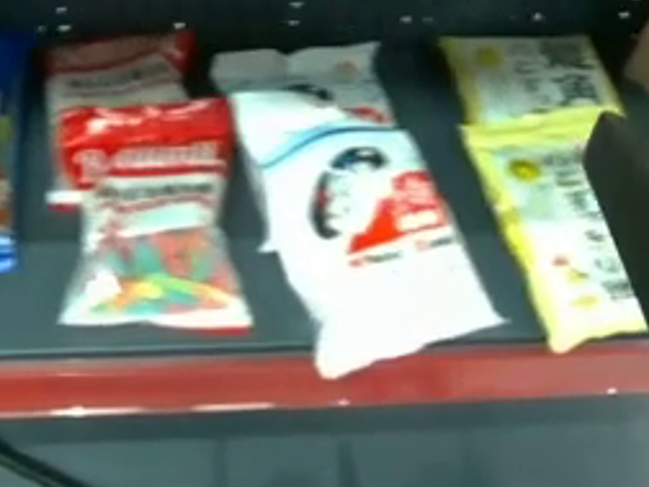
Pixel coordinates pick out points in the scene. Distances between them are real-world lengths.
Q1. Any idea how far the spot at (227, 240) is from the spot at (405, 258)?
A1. 12.8 centimetres.

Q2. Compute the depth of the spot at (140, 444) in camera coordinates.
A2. 89.8 centimetres.

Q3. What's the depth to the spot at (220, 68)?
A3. 67.3 centimetres.

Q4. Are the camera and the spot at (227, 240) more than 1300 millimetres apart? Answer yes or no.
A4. No.

